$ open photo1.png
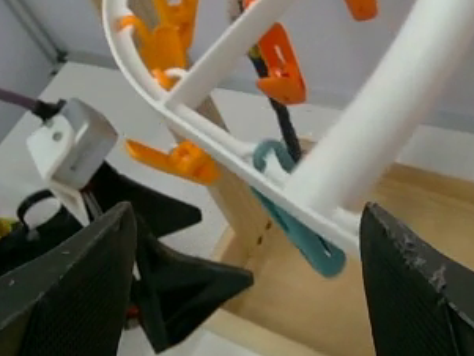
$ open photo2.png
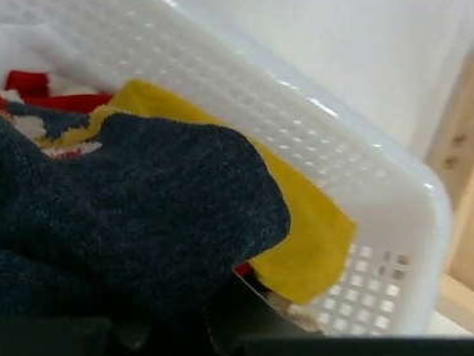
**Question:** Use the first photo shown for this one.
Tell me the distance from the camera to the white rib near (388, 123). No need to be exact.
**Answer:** 203 millimetres

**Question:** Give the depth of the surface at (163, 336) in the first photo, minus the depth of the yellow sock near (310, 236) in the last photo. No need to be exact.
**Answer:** 116 millimetres

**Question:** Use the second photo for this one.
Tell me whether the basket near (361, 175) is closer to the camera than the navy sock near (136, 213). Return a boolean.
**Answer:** false

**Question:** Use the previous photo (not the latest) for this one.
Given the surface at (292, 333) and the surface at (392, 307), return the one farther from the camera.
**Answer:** the surface at (292, 333)

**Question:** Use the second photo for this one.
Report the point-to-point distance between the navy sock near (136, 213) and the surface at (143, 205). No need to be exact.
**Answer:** 2 millimetres

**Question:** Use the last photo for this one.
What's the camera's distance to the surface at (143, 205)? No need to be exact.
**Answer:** 86 millimetres

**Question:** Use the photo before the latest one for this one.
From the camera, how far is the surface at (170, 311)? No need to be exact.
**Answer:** 412 millimetres

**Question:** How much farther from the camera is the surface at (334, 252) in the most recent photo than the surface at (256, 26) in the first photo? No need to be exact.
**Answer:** 39 millimetres

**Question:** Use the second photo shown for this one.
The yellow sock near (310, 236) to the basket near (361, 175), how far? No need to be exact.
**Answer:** 57 millimetres

